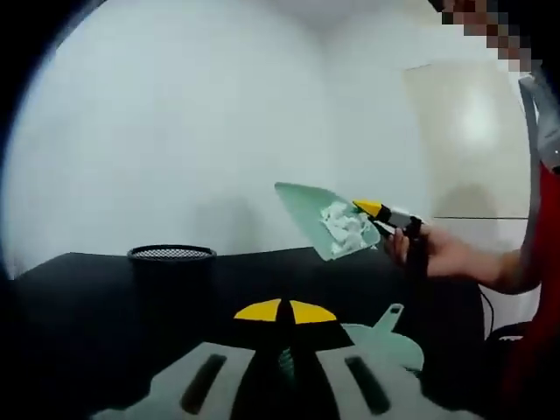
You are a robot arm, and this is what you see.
In the depth comparison of the spot at pixel (151, 240) and the spot at pixel (381, 276), the closer one is the spot at pixel (381, 276).
In the depth comparison of the spot at pixel (392, 293) and the spot at pixel (294, 253), the closer one is the spot at pixel (392, 293).
In the depth comparison of the spot at pixel (276, 160) and the spot at pixel (210, 101), the closer one is the spot at pixel (210, 101).
By my estimate, the spot at pixel (186, 190) is 22.0 inches from the camera.
The distance of the spot at pixel (381, 276) from the spot at pixel (210, 101) is about 31.8 inches.
